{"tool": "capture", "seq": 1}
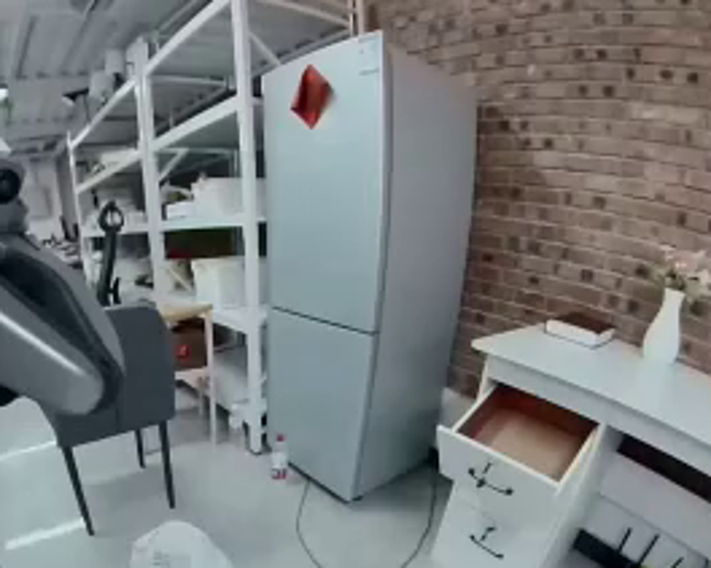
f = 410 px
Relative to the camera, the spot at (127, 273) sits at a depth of 3.1 m.
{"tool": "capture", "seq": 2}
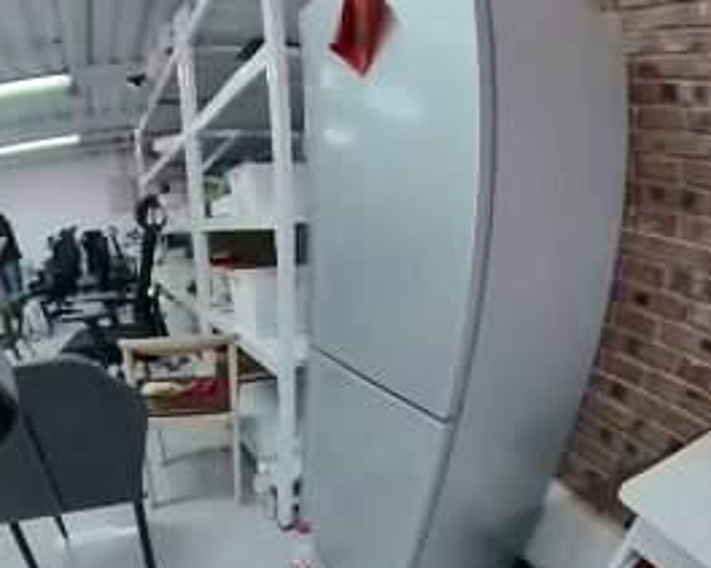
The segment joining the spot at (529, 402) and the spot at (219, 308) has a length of 1.6 m.
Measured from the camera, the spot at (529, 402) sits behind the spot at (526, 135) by 0.2 m.
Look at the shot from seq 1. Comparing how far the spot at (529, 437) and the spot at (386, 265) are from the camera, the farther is the spot at (386, 265).
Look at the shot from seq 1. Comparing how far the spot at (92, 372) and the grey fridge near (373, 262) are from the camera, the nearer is the spot at (92, 372).
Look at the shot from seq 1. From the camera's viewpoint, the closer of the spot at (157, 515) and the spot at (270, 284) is the spot at (157, 515).
